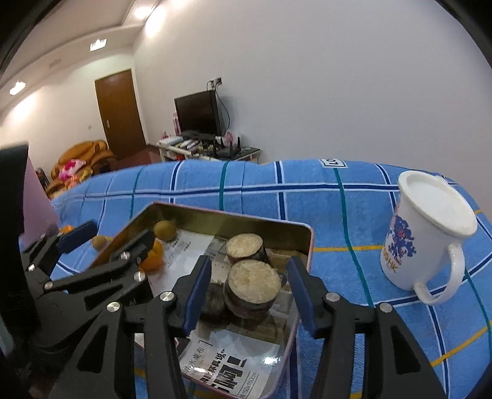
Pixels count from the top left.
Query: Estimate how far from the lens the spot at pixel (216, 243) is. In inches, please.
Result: ~8.7in
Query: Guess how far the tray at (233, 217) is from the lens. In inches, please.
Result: ~7.6in
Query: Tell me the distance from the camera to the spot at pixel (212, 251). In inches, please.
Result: ~8.3in
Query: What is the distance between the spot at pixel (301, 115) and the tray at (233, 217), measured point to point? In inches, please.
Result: ~46.3in
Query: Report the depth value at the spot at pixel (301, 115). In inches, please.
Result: ~43.4in
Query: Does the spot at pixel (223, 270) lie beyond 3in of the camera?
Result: Yes
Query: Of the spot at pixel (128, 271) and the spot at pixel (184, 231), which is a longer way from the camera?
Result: The spot at pixel (184, 231)
